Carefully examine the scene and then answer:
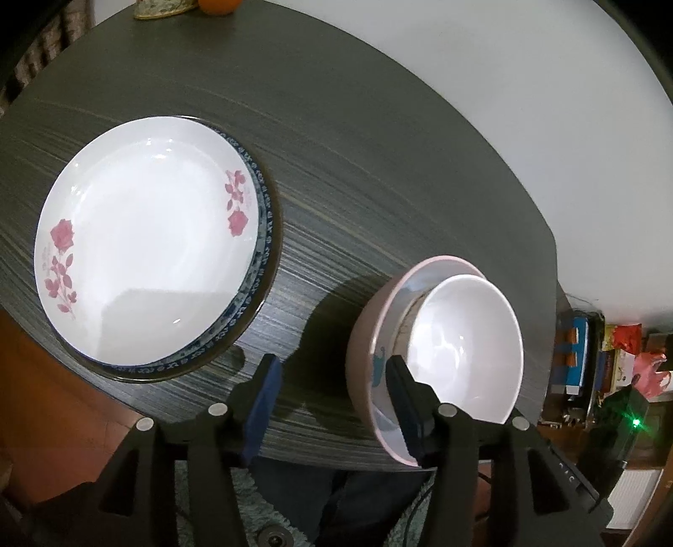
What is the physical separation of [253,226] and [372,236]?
0.117 metres

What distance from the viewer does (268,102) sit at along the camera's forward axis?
0.202 meters

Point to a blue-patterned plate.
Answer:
[262,236]

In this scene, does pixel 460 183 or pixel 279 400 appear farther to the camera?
pixel 460 183

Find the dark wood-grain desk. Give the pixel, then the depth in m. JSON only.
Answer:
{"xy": [357, 176], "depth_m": 0.231}

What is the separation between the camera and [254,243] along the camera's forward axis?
5.60 inches

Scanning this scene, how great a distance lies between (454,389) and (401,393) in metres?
0.115

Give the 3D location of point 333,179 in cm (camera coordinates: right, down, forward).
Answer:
(0.0, -10.0, 21.9)

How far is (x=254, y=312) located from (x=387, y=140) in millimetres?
242

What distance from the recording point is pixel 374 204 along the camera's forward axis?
235mm

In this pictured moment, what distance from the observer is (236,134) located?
0.184 m

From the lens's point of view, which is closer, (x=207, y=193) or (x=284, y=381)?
(x=207, y=193)

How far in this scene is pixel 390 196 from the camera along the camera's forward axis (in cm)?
24.5

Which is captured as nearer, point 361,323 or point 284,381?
point 361,323

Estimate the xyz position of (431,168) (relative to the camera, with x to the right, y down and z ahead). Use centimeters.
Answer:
(12.3, -15.3, 28.5)

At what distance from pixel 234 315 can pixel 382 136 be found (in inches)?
9.87

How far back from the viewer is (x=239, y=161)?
0.470 feet

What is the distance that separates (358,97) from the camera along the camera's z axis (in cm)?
25.4

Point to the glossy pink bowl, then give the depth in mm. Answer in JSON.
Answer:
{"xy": [362, 358], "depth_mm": 130}

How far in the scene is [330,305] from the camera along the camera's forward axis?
201 millimetres
